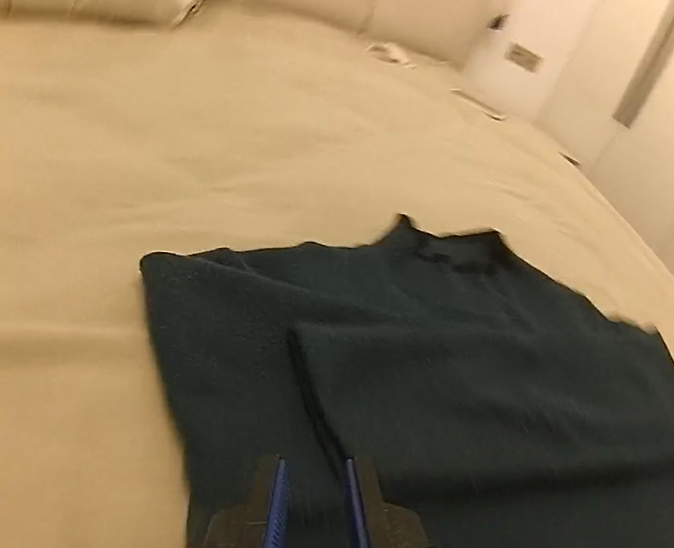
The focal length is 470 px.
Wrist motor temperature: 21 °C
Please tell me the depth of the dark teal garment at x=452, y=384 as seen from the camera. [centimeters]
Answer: 26.7
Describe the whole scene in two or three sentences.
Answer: A dark teal garment with a raised collar lies partly folded on a wide beige fabric surface that looks like a bed. Two gripper fingers with blue inner faces reach in from the bottom edge. Pale, white-looking surfaces are visible in the upper right, and the picture is a little blurry.
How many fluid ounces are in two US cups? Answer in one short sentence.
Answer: Two US cups hold 16 US fluid ounces.
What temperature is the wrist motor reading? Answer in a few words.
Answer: 21 °C
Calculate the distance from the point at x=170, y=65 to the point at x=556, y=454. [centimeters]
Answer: 74.1
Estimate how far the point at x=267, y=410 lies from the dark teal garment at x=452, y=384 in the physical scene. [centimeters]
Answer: 11.1
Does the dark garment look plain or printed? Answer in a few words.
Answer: Plain, with no visible print
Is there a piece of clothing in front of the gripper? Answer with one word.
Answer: Yes
